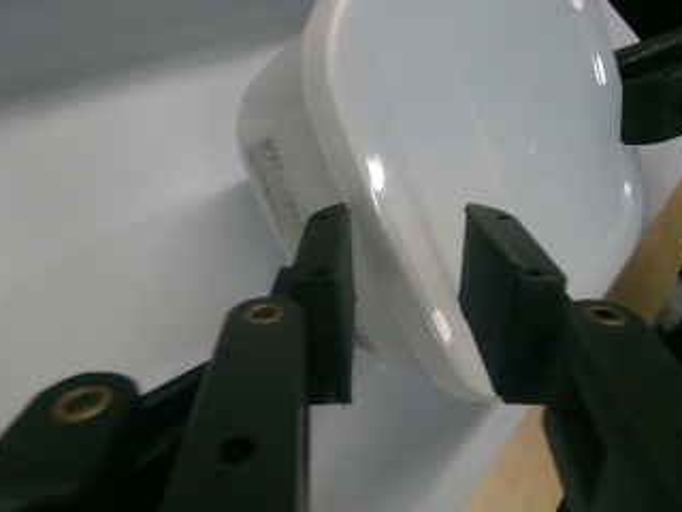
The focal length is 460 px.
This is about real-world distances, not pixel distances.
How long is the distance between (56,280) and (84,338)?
19mm

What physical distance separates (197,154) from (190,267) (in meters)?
0.045

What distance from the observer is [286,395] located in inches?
2.22

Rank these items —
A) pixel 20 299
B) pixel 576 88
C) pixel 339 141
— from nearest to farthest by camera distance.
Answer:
pixel 339 141, pixel 20 299, pixel 576 88

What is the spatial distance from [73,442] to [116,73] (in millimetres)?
158

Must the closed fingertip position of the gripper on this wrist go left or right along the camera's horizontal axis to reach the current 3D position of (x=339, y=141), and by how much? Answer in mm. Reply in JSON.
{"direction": "left", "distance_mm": 19}

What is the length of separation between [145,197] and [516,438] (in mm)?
174

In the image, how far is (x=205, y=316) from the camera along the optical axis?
152 millimetres

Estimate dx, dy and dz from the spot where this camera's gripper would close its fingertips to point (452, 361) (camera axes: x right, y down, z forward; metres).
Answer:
(0.009, 0.024, 0.001)

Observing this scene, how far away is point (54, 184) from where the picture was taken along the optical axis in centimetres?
15.0

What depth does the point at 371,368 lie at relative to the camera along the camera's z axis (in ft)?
0.551

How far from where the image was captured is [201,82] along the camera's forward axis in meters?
0.188

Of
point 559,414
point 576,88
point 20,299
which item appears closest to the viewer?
point 559,414

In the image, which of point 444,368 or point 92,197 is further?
point 92,197

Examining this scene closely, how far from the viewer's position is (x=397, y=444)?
16.0 centimetres

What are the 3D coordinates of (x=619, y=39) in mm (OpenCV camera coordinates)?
(243, -189, 383)

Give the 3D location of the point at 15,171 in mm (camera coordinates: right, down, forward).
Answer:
(-98, -26, 147)

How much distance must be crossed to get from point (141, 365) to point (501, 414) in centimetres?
13.4

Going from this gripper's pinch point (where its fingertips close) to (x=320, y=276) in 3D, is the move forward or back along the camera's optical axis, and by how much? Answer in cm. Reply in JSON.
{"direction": "back", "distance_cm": 2.9}

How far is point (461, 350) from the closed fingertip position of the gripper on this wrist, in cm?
2.4

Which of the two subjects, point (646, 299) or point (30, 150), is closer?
point (30, 150)

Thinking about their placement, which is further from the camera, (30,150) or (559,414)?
(30,150)

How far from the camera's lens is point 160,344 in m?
0.143

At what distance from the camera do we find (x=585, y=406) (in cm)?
6.2

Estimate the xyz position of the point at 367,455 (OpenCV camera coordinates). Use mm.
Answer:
(9, 67, 154)

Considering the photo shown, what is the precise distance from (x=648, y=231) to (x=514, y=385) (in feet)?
0.915

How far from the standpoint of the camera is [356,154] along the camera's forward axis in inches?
4.10
